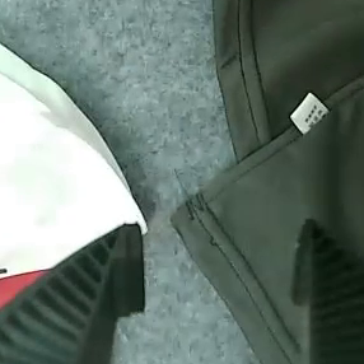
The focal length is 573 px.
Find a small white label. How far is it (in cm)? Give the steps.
Position in the image: (312, 111)
Opposite edges: (295, 126), (320, 101)
Apparent span = √((320 − 295)² + (126 − 101)²) = 35 px
True span ≈ 1.5 cm
Depth = focal length × true span ÷ apparent span = 573 × 1.5 ÷ 35 = 24.6 cm
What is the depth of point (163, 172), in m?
0.264
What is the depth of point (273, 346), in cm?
26.1
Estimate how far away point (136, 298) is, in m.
0.123
